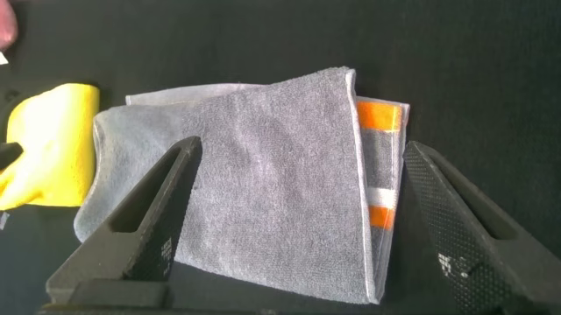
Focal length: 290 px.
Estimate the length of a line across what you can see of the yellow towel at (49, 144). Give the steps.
True span: about 14.5 cm
Endpoints: (45, 204), (53, 89)
Span in pixels = sqrt((53 - 45)^2 + (204 - 89)^2) = 115 px
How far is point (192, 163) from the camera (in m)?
0.112
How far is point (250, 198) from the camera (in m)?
0.266
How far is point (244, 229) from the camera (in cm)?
26.4
